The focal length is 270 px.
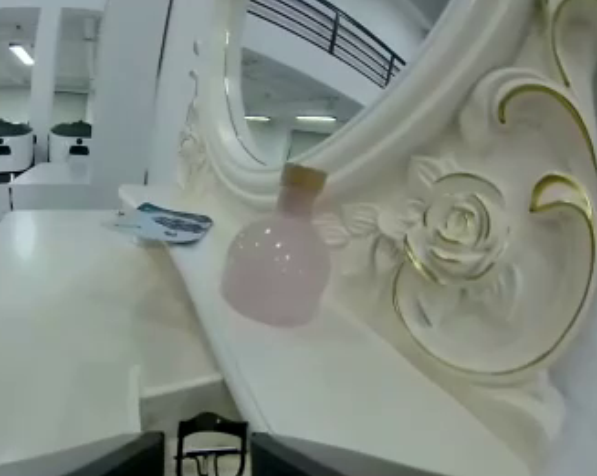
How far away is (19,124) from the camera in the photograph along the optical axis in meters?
1.518

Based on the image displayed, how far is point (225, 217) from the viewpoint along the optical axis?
39.1cm

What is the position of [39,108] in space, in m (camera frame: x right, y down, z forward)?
(-2.448, -1.517, 1.970)

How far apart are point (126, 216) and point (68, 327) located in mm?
160

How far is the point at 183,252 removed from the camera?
26.5cm

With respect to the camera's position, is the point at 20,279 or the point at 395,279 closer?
the point at 395,279

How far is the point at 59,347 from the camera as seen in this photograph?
18.4 centimetres

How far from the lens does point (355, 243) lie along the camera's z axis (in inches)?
9.62

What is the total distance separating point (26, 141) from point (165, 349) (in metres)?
2.590

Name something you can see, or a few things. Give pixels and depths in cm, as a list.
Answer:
- open drawer (168, 393): 12.1 cm
- pink bottle (276, 270): 18.4 cm

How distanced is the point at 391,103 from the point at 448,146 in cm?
5.2

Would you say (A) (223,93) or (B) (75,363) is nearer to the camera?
(B) (75,363)

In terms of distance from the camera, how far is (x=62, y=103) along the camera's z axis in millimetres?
3116

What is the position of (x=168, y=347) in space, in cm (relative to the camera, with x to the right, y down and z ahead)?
(-12.8, 11.0, 24.3)

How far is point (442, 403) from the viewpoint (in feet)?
0.526

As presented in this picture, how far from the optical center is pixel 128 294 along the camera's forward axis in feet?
1.007

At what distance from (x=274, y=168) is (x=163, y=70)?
41.09 inches

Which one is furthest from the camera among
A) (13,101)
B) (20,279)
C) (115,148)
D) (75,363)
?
(13,101)
